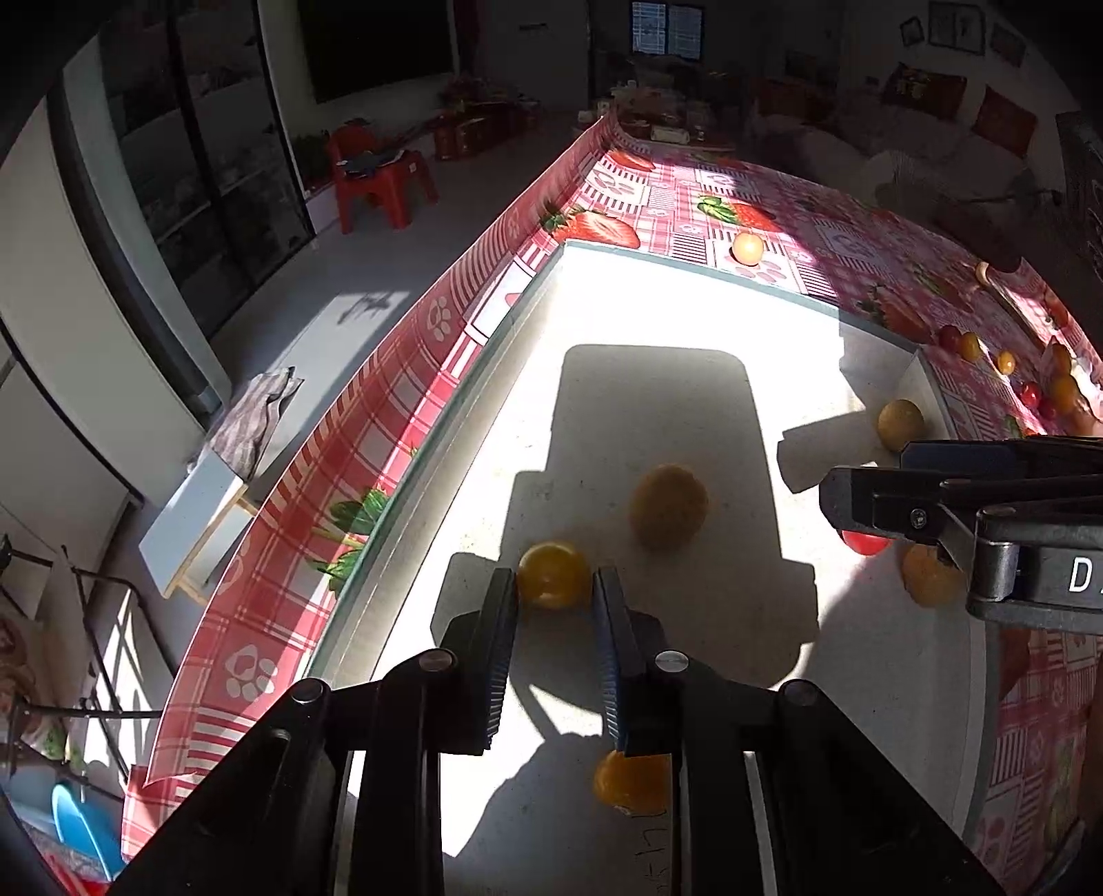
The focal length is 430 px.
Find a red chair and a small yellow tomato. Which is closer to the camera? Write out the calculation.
Red chair: at (376, 176), depth: about 139.4 cm
Small yellow tomato: at (553, 573), depth: about 11.5 cm
Depths: 11.5 < 139.4
Answer: small yellow tomato
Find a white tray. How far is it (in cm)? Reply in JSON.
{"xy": [620, 290], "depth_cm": 20.1}
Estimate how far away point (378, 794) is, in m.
0.042
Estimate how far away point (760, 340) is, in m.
0.193
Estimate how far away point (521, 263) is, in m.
0.221
